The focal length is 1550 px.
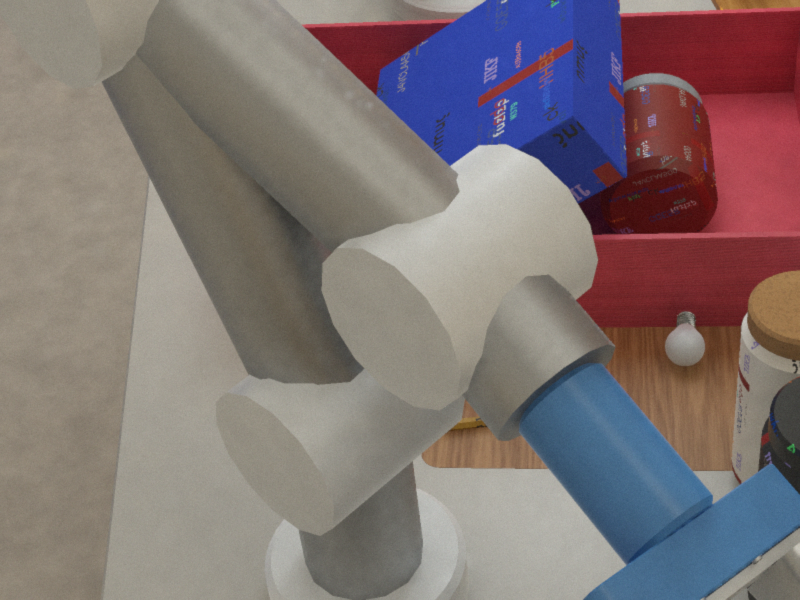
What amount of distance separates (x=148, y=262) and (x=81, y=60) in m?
0.45

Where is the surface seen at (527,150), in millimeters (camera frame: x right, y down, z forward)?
(78, -92, 954)

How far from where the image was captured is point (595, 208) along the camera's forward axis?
1.10 meters

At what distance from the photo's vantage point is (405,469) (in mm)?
786

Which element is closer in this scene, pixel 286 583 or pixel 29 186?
pixel 286 583

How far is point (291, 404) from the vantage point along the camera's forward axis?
72.5 centimetres

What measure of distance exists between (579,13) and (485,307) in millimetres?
431

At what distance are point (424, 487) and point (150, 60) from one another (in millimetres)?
359

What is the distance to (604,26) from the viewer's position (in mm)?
1059

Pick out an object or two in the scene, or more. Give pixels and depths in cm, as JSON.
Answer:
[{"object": "jar", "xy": [663, 161], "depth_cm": 101.2}]

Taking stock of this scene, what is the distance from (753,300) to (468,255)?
0.24 m

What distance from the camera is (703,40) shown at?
115.7cm

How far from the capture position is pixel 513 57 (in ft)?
3.40

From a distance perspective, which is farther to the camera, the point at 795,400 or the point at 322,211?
the point at 795,400

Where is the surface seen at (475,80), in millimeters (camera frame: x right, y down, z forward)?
(51, -149, 1052)

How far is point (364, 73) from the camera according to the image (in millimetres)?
1202

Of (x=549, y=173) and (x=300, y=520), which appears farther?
(x=300, y=520)

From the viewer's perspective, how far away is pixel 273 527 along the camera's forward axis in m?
0.91
